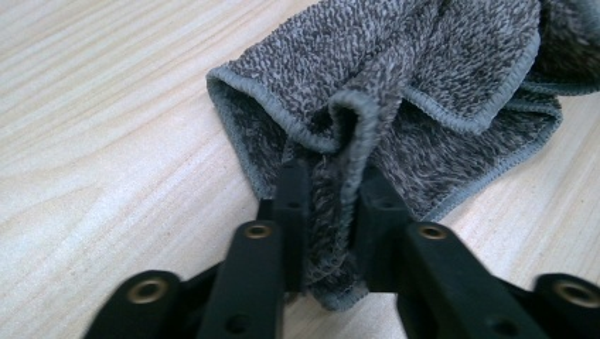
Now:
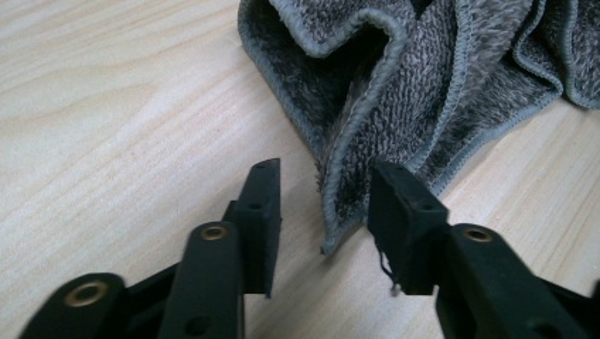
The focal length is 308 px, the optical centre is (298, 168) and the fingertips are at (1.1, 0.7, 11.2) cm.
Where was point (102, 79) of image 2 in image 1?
[43, 186]
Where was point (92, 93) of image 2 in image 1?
[32, 204]
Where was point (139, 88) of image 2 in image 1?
[83, 192]
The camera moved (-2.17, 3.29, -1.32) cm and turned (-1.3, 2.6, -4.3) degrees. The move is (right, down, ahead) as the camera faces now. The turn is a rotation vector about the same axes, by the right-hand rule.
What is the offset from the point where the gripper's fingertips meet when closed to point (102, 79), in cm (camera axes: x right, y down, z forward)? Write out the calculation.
Match in image 1: (43, 186)
Lens distortion: small
Corrected for the turn = (43, 186) rotated by (1.3, -2.6, 4.3) degrees = (18, 159)
Shift in x = 18 - 102 = -84 px
Pixels from centre = 18 - 298 = -280 px
Depth = (focal length × move right - pixels from centre × move ahead) / shift = (308 × (-2.17) - (-280) × (-1.32)) / (-84) = (-668.36 - 369.6) / (-84) = -1037.96 / (-84) = 12.4 cm
Right of the camera = (x - centre x) × depth / focal length = (102 - 298) × 12.4 / 308 = -7.9 cm
Down from the camera = (y - centre y) × depth / focal length = (79 - 168) × 12.4 / 308 = -3.6 cm
From the fingertips = (right, down, depth) - fingertips = (-7.9, -3.6, 12.4) - (1.1, 0.7, 11.2) = (-9.0, -4.3, 1.2) cm
Between the fingers? no
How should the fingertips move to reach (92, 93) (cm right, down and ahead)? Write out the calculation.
Match in image 1: (32, 204)
Lens distortion: small
Corrected for the turn = (32, 204) rotated by (1.3, -2.6, 4.3) degrees = (5, 177)
Shift in x = 5 - 92 = -87 px
Pixels from centre = 5 - 298 = -293 px
Depth = (focal length × move right - pixels from centre × move ahead) / shift = (308 × (-2.17) - (-293) × (-1.32)) / (-87) = (-668.36 - 386.76) / (-87) = -1055.12 / (-87) = 12.1 cm
Right of the camera = (x - centre x) × depth / focal length = (92 - 298) × 12.1 / 308 = -8.1 cm
Down from the camera = (y - centre y) × depth / focal length = (93 - 168) × 12.1 / 308 = -2.9 cm
From the fingertips = (right, down, depth) - fingertips = (-8.1, -2.9, 12.1) - (1.1, 0.7, 11.2) = (-9.2, -3.6, 0.9) cm
Between the fingers? no
